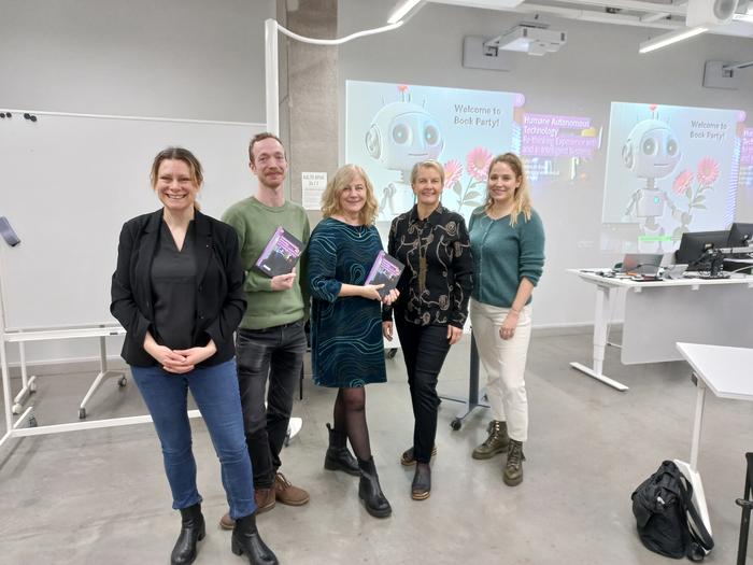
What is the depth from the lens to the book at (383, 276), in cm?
254.0
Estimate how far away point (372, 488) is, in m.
2.641
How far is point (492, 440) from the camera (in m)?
3.238
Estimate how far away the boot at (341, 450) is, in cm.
304.2
